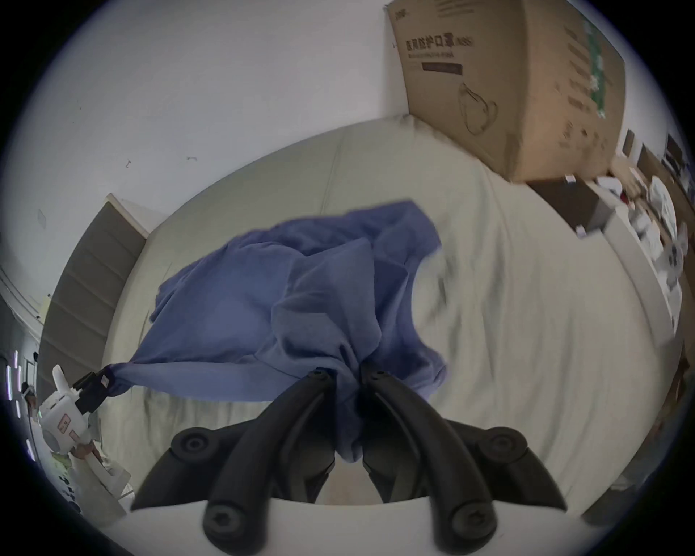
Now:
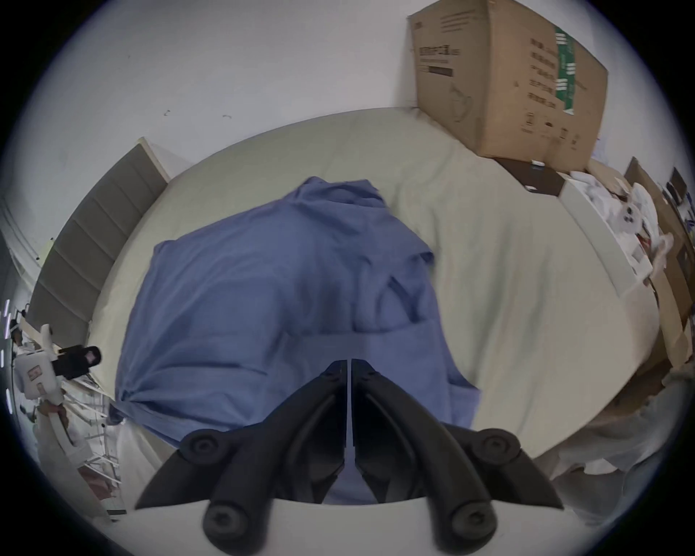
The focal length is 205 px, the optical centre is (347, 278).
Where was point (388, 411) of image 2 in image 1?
on the gripper
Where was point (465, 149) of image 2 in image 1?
[493, 177]
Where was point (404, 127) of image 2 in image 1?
[403, 148]
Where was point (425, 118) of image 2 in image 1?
[425, 129]
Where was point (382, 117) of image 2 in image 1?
[372, 135]
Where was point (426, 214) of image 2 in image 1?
[468, 343]
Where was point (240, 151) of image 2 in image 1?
[210, 203]
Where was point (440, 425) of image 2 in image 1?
on the gripper
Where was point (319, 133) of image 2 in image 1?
[295, 171]
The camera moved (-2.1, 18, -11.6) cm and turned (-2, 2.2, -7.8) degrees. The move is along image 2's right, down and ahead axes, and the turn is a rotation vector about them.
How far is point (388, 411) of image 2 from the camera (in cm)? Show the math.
Same point in image 1: it moves with the camera, so can't triangulate
Depth: about 6.5 cm
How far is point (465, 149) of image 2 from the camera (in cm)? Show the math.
Same point in image 1: (493, 177)
Lens distortion: too large to triangulate
Depth: about 42.5 cm
